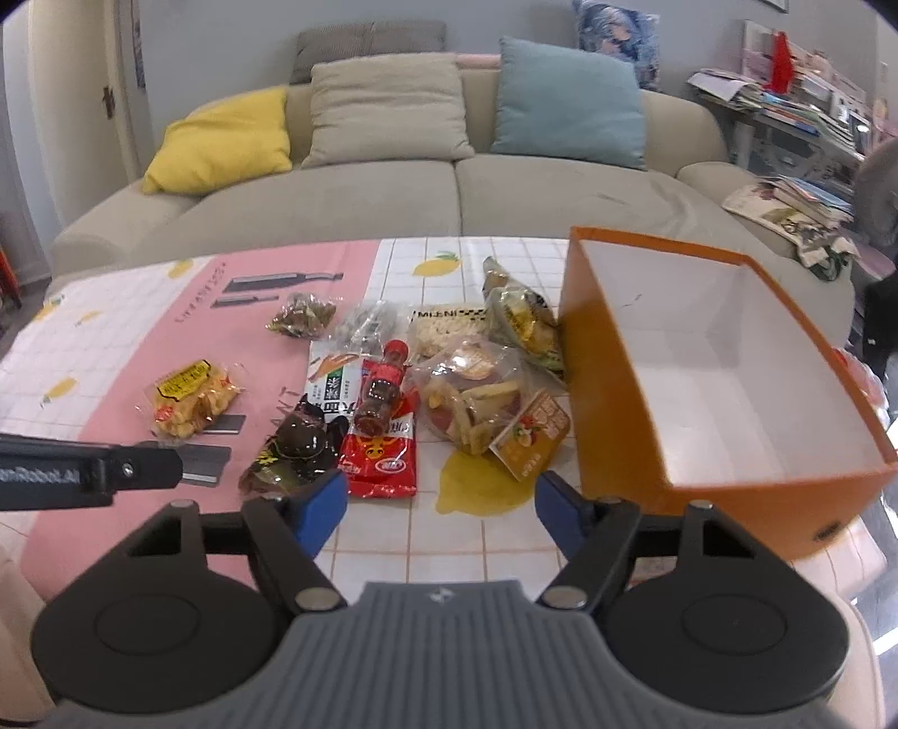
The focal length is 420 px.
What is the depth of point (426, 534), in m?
0.263
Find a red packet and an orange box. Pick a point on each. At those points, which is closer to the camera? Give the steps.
Red packet: at (379, 466), depth ~ 29.3 cm
Orange box: at (706, 386), depth ~ 36.5 cm
Compare the depths: 29.3 < 36.5
Answer: red packet
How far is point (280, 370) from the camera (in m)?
0.389
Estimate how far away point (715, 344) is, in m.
0.409
